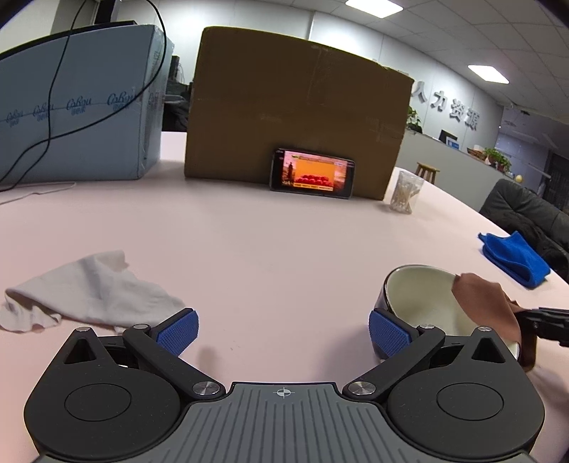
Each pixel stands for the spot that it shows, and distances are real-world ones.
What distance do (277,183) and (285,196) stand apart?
0.105ft

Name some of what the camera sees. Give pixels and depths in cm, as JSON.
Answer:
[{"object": "bowl", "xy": [420, 302], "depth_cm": 19.2}, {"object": "counter", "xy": [284, 250], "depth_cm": 29.6}, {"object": "white rag", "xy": [89, 292], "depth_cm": 16.5}]

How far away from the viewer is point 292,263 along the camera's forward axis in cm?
27.4

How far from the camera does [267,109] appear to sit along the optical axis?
42.9 cm

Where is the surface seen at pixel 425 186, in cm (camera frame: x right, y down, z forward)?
(55.7, -23.9, 93.1)

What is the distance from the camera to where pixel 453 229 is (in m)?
0.513

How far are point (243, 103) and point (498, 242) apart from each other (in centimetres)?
58.1

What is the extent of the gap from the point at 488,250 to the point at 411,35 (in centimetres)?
445.1

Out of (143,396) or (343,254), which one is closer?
(143,396)

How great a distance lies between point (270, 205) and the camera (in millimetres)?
409

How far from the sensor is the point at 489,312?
0.161 meters

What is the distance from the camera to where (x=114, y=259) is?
201mm

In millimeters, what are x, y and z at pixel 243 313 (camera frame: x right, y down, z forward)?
(-32, 51, 200)

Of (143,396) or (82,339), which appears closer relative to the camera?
(143,396)

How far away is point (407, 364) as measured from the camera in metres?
0.070

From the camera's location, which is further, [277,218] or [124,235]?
[277,218]

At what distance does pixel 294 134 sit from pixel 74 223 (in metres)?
0.393

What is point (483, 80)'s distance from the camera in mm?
3232
